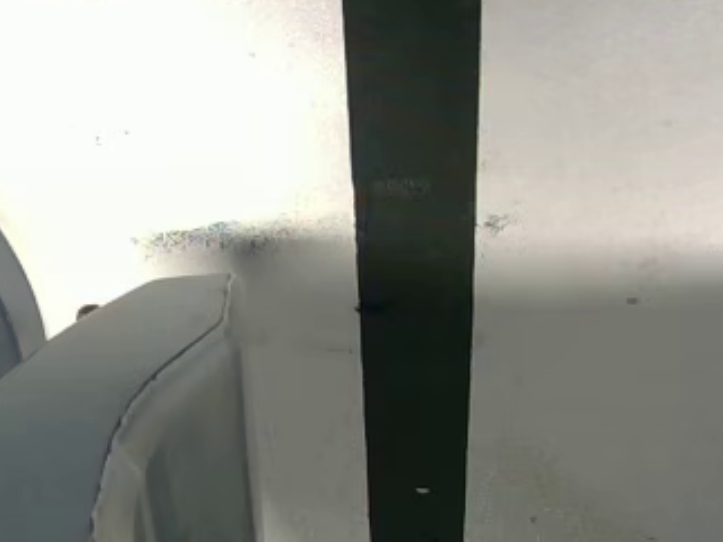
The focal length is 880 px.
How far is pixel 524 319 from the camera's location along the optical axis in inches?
6.25

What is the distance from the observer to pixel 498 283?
156 mm

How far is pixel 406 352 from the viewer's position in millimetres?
165

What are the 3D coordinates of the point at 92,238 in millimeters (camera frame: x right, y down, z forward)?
(-50, -6, 159)

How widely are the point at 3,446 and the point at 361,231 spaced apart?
8.3cm

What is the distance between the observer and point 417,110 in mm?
142

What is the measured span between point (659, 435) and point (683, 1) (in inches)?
3.04

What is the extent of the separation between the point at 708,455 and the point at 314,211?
0.086 meters

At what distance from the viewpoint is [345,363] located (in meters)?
0.167

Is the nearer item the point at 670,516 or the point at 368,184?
the point at 368,184

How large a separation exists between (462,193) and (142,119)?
55 millimetres

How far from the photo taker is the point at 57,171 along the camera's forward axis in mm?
153

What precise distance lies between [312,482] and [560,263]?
7.0 cm

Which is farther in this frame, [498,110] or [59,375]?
[498,110]

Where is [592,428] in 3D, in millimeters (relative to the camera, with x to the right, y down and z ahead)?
(43, 30, 169)

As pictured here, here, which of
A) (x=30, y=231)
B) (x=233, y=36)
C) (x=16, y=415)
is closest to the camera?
(x=16, y=415)

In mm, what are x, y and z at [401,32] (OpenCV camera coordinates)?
(6, -35, 137)

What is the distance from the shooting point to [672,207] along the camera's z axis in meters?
0.147

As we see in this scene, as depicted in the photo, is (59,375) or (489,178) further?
(489,178)

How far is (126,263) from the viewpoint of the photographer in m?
0.161

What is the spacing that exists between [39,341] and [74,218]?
0.093ft

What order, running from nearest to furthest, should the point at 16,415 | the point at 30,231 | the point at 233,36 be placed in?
the point at 16,415
the point at 233,36
the point at 30,231

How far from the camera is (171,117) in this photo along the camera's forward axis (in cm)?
14.7
